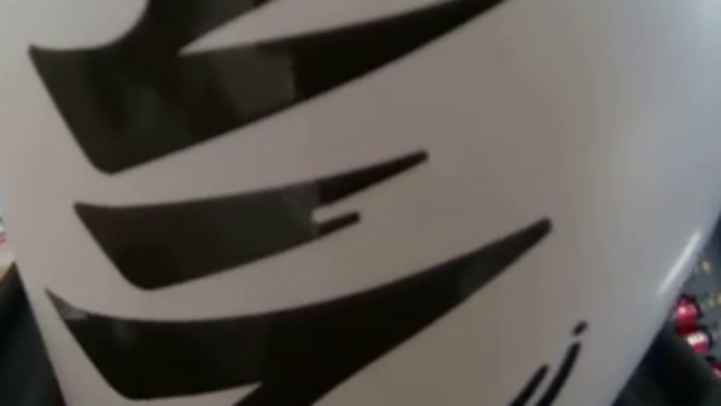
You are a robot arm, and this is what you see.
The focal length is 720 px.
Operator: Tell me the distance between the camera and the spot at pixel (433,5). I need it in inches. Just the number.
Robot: 2.0
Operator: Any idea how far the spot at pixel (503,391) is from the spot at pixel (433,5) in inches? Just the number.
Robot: 1.4
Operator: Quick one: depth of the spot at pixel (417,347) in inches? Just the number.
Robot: 2.5
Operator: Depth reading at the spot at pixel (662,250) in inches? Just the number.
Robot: 2.6
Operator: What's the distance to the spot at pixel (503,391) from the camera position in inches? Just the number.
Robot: 2.7
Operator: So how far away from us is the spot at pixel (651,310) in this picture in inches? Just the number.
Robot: 2.8
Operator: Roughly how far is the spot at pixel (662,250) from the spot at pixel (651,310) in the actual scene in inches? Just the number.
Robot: 0.3
